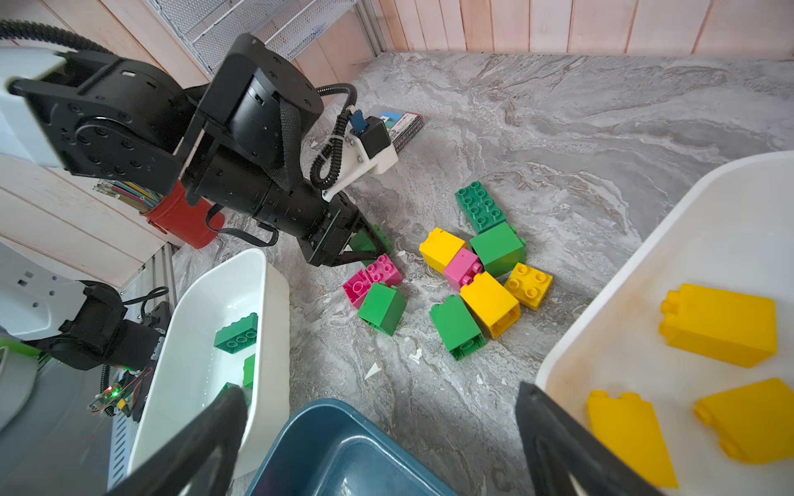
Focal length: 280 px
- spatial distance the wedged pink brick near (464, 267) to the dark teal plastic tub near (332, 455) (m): 0.203
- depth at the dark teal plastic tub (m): 0.254
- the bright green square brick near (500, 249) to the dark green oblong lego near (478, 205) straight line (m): 0.070
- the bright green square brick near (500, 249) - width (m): 0.040
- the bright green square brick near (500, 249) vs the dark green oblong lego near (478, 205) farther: dark green oblong lego
